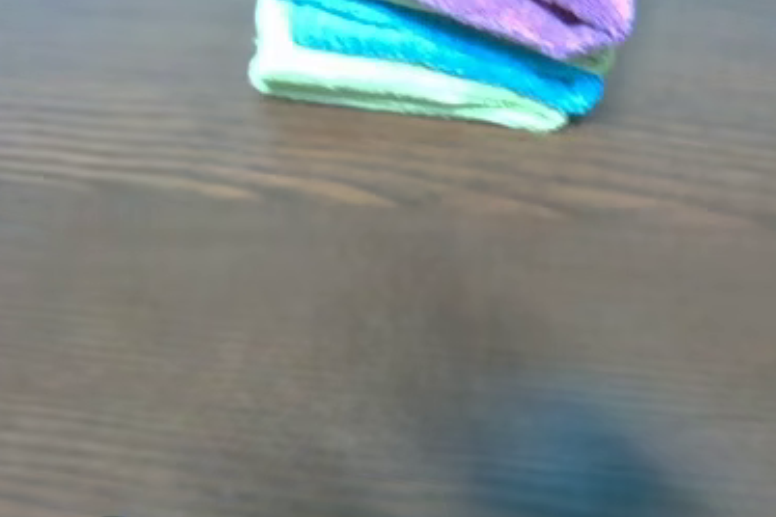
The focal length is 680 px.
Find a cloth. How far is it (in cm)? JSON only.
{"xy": [343, 23], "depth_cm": 30.2}
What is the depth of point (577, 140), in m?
0.330
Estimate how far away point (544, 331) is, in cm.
25.9
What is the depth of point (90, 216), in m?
0.290
